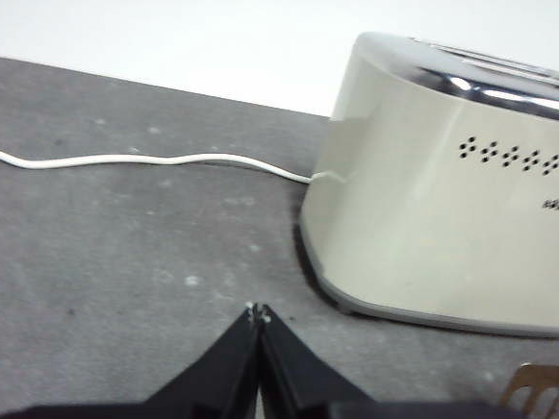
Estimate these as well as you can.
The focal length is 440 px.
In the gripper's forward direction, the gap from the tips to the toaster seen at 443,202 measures 5 in.
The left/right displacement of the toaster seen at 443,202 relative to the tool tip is 4 in right.
